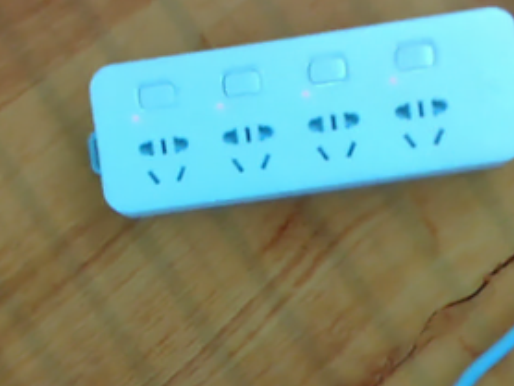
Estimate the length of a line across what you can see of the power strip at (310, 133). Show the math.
Physical size ~ 7.5 cm
Endpoints: (296, 38), (319, 192)
Apparent size = sqrt((319 - 296)**2 + (192 - 38)**2) = 156 px
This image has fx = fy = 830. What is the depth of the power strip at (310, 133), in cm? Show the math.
Distance = focal length * physical size / apparent size = 830 * 7.5 / 156 = 39.9 cm
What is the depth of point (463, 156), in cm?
40.5
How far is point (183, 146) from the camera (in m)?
0.412
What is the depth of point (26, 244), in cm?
44.8
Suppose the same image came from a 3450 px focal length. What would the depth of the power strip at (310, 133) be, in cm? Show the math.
Distance = focal length * physical size / apparent size = 3450 * 7.5 / 156 = 165.9 cm
